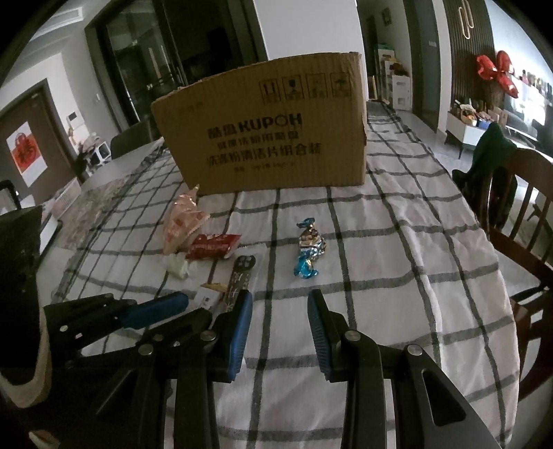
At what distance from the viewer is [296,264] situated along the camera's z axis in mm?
178

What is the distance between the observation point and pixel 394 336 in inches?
4.67

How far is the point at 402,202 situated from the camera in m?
0.198

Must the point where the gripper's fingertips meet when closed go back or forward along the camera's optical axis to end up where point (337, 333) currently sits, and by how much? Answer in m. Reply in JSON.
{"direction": "back", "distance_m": 0.049}

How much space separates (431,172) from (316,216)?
179 millimetres

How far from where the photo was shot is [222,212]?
9.75 inches

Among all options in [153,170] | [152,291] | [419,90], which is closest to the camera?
[152,291]

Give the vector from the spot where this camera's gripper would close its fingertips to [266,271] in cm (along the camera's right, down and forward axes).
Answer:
(-1.2, -0.8, 5.0)

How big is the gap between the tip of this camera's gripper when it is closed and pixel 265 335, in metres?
0.037

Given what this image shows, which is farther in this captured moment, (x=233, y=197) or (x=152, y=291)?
(x=233, y=197)

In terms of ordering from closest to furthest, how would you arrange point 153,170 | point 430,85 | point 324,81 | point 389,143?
point 324,81
point 389,143
point 153,170
point 430,85

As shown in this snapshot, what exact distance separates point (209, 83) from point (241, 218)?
15.1 cm

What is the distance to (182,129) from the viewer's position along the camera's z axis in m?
0.202

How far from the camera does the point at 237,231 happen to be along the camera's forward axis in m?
0.220

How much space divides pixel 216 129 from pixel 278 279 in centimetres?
16.6

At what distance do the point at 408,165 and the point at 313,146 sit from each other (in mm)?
149

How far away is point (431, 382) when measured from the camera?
0.157 feet

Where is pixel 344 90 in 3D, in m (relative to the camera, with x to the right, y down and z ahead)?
(0.056, -0.129, 0.149)

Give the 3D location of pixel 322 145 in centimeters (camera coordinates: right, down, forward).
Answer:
(4.3, -9.4, 19.8)

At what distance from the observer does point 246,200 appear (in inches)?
9.98

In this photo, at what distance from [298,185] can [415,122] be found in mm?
2991

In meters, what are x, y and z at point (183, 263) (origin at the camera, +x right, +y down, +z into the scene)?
(-0.094, 0.025, 0.191)

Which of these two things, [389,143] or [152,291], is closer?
[152,291]

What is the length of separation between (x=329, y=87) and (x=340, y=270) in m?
0.159

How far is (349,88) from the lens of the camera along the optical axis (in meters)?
0.146

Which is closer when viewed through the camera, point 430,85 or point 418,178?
point 418,178

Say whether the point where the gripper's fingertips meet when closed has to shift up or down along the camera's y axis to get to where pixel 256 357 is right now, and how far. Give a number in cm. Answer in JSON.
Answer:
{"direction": "down", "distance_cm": 4.6}
